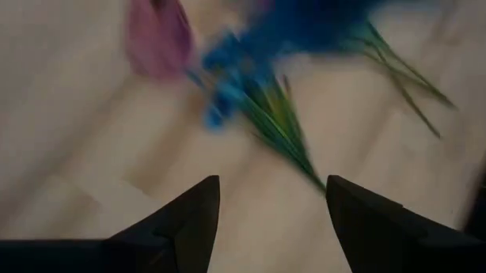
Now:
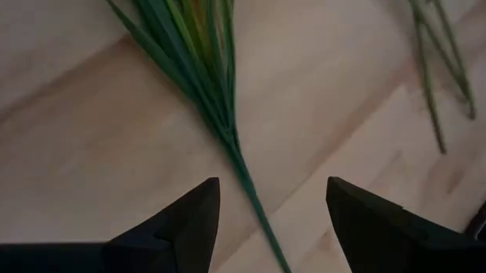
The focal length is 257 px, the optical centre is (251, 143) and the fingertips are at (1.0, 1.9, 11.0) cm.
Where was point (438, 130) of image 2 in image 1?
[429, 124]
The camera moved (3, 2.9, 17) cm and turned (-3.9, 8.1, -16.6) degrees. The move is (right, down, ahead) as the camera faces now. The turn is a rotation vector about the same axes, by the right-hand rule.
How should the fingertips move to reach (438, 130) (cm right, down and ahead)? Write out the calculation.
In image 1: (429, 124)
Lens distortion: small
Without the rotation = (429, 124) rotated by (3.9, -8.1, 16.6) degrees = (381, 151)
Parallax in x = 381 - 438 = -57 px
Pixels from centre = 381 - 251 = 130 px
Depth = (focal length × move right - pixels from centre × move ahead) / parallax = (257 × 3 - 130 × 17) / (-57) = (771 - 2210) / (-57) = -1439 / (-57) = 25.2 cm
Right of the camera ≈ 18.5 cm
Down from the camera ≈ -1.3 cm
Offset = (right, down, depth) - fingertips = (18.5, -1.3, 25.2) - (1.0, 1.9, 11.0) = (17.5, -3.2, 14.2) cm
Would closing now pinch that exact spot? no
